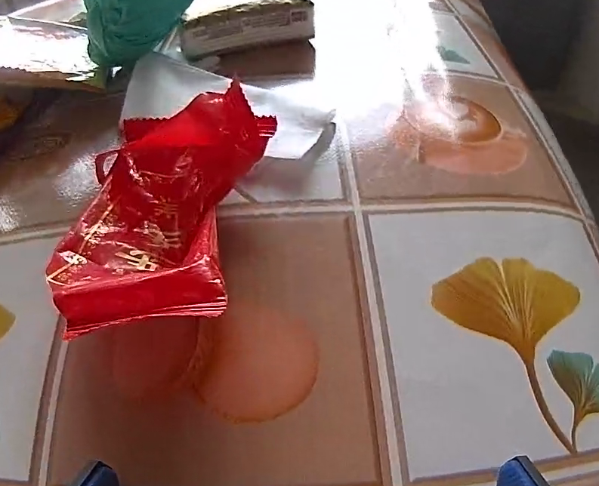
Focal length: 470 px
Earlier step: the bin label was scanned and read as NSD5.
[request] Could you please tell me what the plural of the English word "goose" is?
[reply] The plural of "goose" is "geese".
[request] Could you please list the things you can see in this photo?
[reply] I can see a red wrapper with gold markings, a white sheet-like item, a green crumpled item and some other packets on a patterned covering.
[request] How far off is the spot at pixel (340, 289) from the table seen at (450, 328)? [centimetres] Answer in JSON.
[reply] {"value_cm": 3.5}
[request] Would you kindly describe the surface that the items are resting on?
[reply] They are resting on a glossy surface with a pattern of brown and white squares decorated with leaves and round shapes.
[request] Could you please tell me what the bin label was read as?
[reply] It was read as NSD5.
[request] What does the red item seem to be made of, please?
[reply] It seems to be made of thin, shiny plastic or foil-like film.
